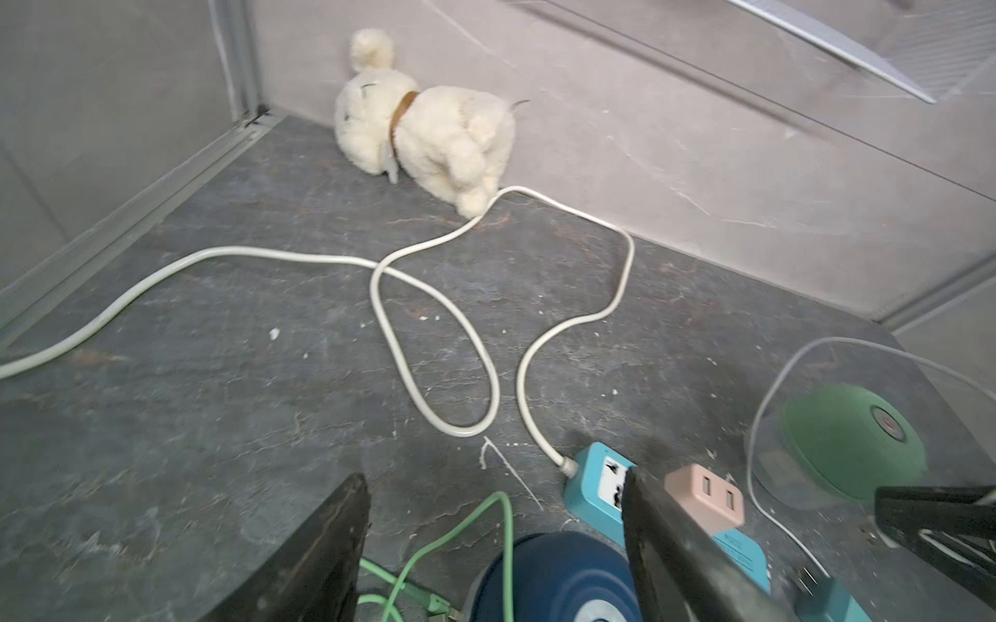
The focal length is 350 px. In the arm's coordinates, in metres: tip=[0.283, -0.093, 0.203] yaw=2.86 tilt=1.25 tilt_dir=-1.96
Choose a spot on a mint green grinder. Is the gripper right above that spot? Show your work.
Mint green grinder: pixel (838, 446)
Going straight down, the gripper lands at: (407, 586)
Offset right in the picture ~ 0.337 m
Offset up in the picture ~ 0.091 m
Picture right, in the arm's axes = (cos(yaw), sin(yaw)) = (cos(2.86), sin(2.86)) = (-0.961, 0.278)
Picture up, in the arm's axes = (-sin(yaw), cos(yaw)) = (-0.278, -0.961)
Move = offset right * picture right + offset up * picture up = 0.337 * (-0.961, 0.278) + 0.091 * (-0.278, -0.961) = (-0.349, 0.006) m
Target = tip + move = (0.283, -0.093) + (-0.349, 0.006) = (-0.066, -0.087) m
Length of the move = sqrt((-0.349)**2 + 0.006**2) = 0.349 m
Lined up (within 0.02 m)? 0.349 >= 0.02, so no
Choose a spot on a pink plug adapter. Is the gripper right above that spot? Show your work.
Pink plug adapter: pixel (703, 493)
Going straight down, the gripper lands at: (407, 586)
Offset right in the picture ~ 0.190 m
Offset up in the picture ~ 0.049 m
Picture right, in the arm's axes = (cos(yaw), sin(yaw)) = (cos(2.86), sin(2.86)) = (-0.961, 0.278)
Picture up, in the arm's axes = (-sin(yaw), cos(yaw)) = (-0.278, -0.961)
Move = offset right * picture right + offset up * picture up = 0.190 * (-0.961, 0.278) + 0.049 * (-0.278, -0.961) = (-0.196, 0.006) m
Target = tip + move = (0.283, -0.093) + (-0.196, 0.006) = (0.087, -0.087) m
Length of the move = sqrt((-0.196)**2 + 0.006**2) = 0.196 m
Lined up (within 0.02 m)? 0.196 >= 0.02, so no
